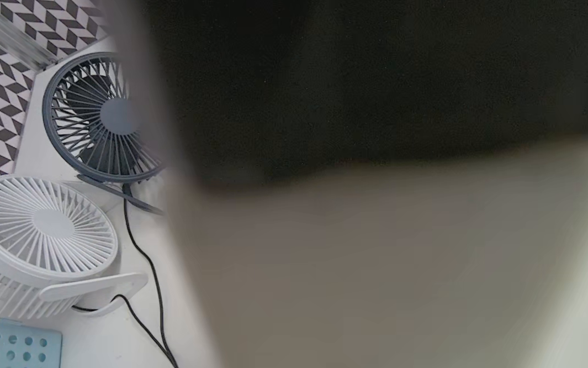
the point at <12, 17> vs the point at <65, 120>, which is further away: the point at <12, 17>
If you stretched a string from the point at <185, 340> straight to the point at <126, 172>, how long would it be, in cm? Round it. 18 centimetres
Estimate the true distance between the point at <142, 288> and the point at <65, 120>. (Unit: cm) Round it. 18 centimetres
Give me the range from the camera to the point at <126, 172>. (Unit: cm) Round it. 41 centimetres
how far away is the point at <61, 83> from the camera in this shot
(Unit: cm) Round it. 39 centimetres
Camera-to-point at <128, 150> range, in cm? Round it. 41 centimetres
